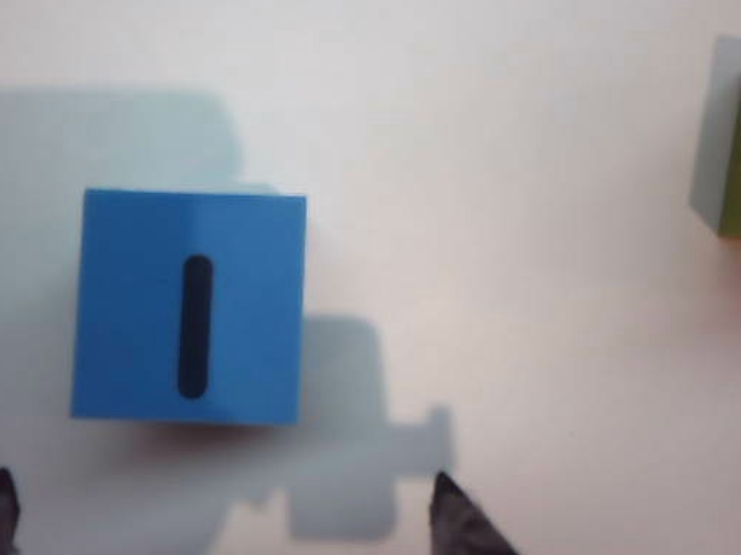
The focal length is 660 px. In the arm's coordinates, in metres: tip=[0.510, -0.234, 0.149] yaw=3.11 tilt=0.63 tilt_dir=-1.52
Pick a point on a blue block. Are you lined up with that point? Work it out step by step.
Blue block: at (190, 284)
Where the gripper would land, going straight down: (254, 436)
Error right in the image ≈ -0.014 m
Error up in the image ≈ 0.033 m
Image right, in the arm's axes = (cos(yaw), sin(yaw)) = (cos(3.11), sin(3.11)) = (-1.000, 0.032)
Image up, in the arm's axes = (-sin(yaw), cos(yaw)) = (-0.032, -1.000)
Move = error right × image right + error up × image up = -0.014 × (-1.000, 0.032) + 0.033 × (-0.032, -1.000) = (0.013, -0.033) m
Goal = tip + move = (0.510, -0.234) + (0.013, -0.033) = (0.523, -0.267) m
Length of the move = √(0.013² + (-0.033)²) = 0.035 m
Lined up (within 0.02 m)? 0.035 ≥ 0.02, so no
